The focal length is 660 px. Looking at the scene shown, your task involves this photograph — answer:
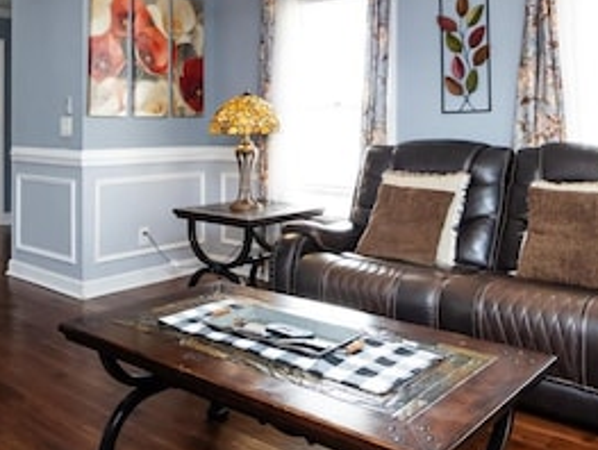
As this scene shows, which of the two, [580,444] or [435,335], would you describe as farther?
[580,444]

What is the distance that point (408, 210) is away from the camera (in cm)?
354

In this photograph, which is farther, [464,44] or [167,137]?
[167,137]

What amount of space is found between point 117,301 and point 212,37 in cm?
221

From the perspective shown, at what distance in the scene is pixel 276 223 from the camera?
4.45m

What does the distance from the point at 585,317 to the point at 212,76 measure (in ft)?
11.2

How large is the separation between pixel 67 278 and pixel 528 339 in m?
3.02

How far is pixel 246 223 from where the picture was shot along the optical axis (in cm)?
404

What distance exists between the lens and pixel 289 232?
357 centimetres

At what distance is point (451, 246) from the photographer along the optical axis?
346 centimetres

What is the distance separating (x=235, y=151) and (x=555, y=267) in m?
2.44

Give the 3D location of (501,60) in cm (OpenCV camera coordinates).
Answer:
(116, -98, 383)

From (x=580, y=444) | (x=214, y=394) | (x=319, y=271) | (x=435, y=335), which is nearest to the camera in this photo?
(x=214, y=394)

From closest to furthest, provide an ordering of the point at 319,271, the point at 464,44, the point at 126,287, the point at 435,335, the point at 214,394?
the point at 214,394
the point at 435,335
the point at 319,271
the point at 464,44
the point at 126,287

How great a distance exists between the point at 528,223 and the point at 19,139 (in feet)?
11.6

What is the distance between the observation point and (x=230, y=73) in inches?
201

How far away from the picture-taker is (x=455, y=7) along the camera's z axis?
3.95 m

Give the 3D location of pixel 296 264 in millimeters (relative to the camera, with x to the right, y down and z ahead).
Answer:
(-26, 176, 3382)

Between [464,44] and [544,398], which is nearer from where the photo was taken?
[544,398]

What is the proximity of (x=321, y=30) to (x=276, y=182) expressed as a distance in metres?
1.16

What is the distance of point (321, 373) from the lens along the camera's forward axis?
1916 millimetres

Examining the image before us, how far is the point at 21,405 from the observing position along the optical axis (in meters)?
2.81

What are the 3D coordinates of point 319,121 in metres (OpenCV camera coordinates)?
(0.13, -0.76, 4.69)
